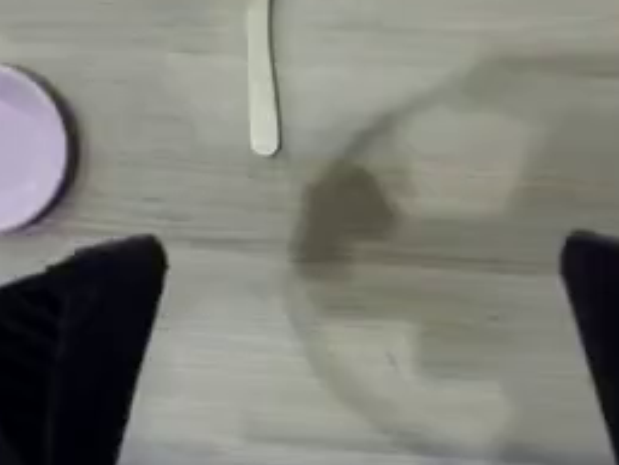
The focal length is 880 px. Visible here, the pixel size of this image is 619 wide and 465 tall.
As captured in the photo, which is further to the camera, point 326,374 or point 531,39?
point 326,374

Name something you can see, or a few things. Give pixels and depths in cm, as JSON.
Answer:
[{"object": "spoon", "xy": [261, 27], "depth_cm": 39.9}]

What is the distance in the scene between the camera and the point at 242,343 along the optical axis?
41.9cm

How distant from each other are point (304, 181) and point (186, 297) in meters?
0.078

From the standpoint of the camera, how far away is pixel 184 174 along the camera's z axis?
414 millimetres

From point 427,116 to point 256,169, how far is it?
8.3 cm

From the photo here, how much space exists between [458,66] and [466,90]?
0.45 inches

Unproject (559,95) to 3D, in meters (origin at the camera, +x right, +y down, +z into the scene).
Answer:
(0.113, -0.062, 0.390)

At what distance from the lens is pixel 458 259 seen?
402 millimetres

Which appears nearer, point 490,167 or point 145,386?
point 490,167

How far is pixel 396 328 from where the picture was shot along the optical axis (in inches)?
16.11

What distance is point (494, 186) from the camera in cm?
39.7

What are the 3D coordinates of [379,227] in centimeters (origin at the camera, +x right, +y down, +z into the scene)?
(3.2, -0.2, 40.6)

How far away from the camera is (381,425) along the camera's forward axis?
16.31 inches

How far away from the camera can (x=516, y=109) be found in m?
0.393

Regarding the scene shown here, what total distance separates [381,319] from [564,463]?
0.107 m

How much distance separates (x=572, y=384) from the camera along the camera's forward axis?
0.402m
